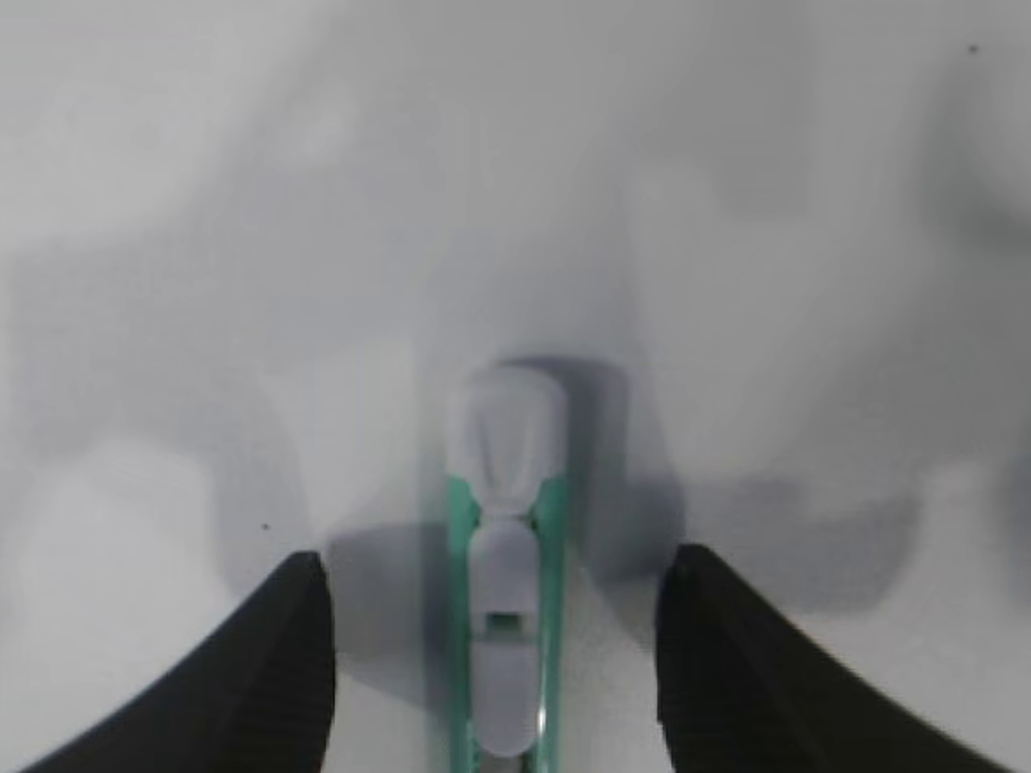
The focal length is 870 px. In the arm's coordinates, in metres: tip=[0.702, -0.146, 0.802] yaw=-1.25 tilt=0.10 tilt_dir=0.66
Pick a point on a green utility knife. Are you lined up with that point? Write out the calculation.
Green utility knife: at (507, 497)
Where the gripper would land: (489, 575)
Gap right in the picture: about 0.003 m
Gap up in the picture: about 0.017 m
Picture right, in the arm's axes = (cos(yaw), sin(yaw)) = (cos(-1.25), sin(-1.25)) = (0.315, -0.949)
Picture up, in the arm's axes = (-sin(yaw), cos(yaw)) = (0.949, 0.315)
Move = gap right * picture right + gap up * picture up = 0.003 * (0.315, -0.949) + 0.017 * (0.949, 0.315) = (0.017, 0.003) m
Goal = tip + move = (0.702, -0.146) + (0.017, 0.003) = (0.719, -0.143) m
Distance to move = sqrt(0.017^2 + 0.003^2) = 0.017 m
Lined up (within 0.02 m)? 0.017 < 0.02, so yes
